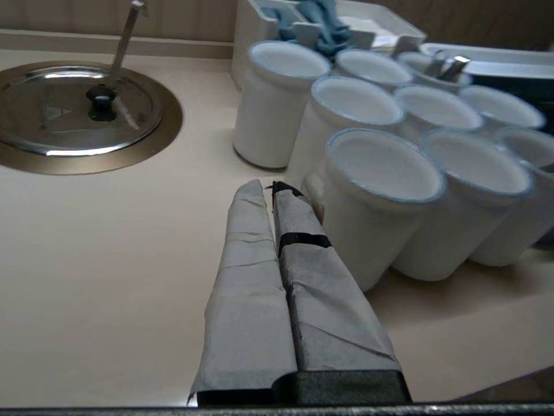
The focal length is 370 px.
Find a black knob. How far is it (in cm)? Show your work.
Position in the image: (100, 94)
Edge pixels: (101, 85), (101, 121)
Size in pixels = 121 − 85 = 36 px
Physical size ≈ 5.0 cm
Depth = focal length × physical size ÷ size in pixels = 370 × 5.0 ÷ 36 = 51.4 cm
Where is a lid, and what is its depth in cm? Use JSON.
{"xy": [53, 111], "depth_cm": 49.0}
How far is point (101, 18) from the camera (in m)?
0.614
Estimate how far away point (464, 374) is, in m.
0.329
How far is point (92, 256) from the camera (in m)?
0.351
